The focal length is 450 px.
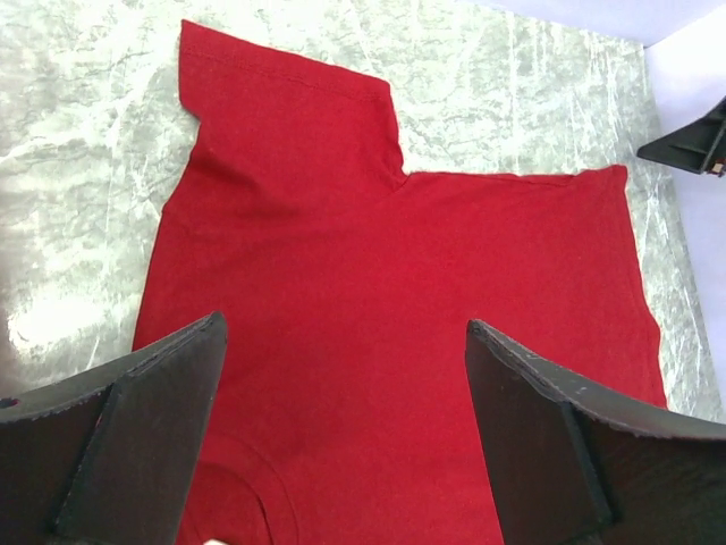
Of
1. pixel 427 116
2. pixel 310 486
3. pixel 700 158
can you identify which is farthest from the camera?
pixel 700 158

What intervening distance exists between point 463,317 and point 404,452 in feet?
0.45

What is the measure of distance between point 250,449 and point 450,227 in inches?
10.45

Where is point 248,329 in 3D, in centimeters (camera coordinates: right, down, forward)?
(-8.1, 3.9, 31.9)

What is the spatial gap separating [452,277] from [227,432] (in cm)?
24.1

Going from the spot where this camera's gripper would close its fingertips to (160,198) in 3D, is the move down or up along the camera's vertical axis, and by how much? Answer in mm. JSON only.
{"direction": "up", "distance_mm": 71}

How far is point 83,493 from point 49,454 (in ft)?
0.04

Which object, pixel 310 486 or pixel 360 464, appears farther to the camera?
pixel 360 464

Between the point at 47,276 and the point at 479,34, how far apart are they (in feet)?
1.59

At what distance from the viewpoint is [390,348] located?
0.38 meters

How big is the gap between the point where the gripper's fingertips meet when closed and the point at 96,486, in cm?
8.4

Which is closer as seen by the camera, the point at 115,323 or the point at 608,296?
the point at 115,323

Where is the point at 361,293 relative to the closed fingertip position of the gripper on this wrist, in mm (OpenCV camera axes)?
(6, -3, 220)

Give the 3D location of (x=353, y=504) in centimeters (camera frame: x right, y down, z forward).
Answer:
(-0.6, 17.8, 34.3)

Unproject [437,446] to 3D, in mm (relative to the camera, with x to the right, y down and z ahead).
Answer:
(67, 152, 392)

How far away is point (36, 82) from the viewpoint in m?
0.27

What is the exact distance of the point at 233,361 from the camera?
1.020 ft

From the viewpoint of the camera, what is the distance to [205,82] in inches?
12.88

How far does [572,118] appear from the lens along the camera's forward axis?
1.886 feet

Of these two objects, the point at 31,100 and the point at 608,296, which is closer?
the point at 31,100

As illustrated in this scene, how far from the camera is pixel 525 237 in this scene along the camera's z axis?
0.49 metres

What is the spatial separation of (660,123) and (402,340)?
2.149ft

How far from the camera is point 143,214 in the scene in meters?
0.30

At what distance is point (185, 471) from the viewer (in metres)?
0.12

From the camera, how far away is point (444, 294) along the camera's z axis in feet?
1.37

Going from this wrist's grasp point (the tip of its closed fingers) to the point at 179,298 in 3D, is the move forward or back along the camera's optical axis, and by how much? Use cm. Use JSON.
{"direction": "forward", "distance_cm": 14.8}

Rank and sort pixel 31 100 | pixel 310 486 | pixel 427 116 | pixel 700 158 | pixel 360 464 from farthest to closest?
pixel 700 158, pixel 427 116, pixel 360 464, pixel 310 486, pixel 31 100
